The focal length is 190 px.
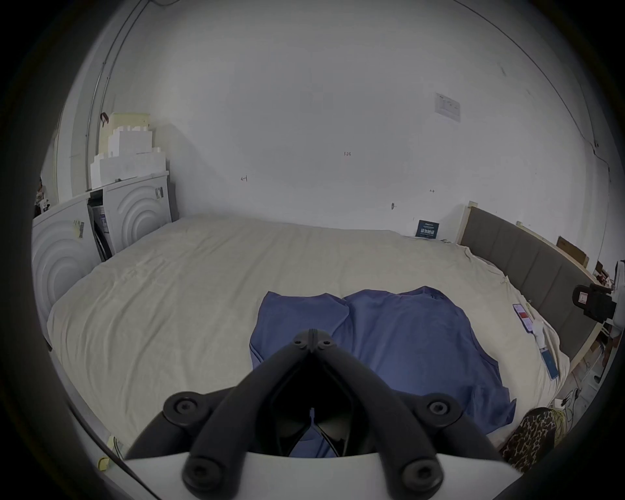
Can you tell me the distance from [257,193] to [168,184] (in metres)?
0.768

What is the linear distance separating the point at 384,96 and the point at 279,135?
70.8cm

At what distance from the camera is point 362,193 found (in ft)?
3.579

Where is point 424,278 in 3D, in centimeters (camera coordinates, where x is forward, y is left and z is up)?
(64.5, -44.5, -11.0)

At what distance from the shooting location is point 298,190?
1.112m

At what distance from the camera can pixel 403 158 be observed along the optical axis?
0.973 meters

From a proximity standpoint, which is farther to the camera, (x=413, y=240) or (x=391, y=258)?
(x=413, y=240)

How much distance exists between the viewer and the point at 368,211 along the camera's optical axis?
1135 mm

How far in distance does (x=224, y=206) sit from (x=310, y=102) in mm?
899

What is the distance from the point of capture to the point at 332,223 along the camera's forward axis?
1.184 m

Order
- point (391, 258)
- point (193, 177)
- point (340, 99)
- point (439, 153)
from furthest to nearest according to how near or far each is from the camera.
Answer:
point (193, 177) > point (439, 153) > point (340, 99) > point (391, 258)

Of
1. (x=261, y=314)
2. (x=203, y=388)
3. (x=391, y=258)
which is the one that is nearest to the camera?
(x=203, y=388)

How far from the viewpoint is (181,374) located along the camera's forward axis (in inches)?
9.81

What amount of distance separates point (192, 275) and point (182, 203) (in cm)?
102.1

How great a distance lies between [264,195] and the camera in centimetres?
113.8

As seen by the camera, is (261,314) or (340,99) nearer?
(261,314)

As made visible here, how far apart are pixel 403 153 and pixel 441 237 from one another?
26.53 inches

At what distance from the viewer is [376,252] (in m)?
0.829

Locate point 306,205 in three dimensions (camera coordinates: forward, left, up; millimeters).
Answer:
(1151, 43, 284)

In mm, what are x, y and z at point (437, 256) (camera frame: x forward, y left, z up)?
(849, -669, -32)

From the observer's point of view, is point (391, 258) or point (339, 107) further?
point (339, 107)

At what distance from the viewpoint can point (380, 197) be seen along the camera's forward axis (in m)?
1.091

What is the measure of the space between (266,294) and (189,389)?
0.319 m
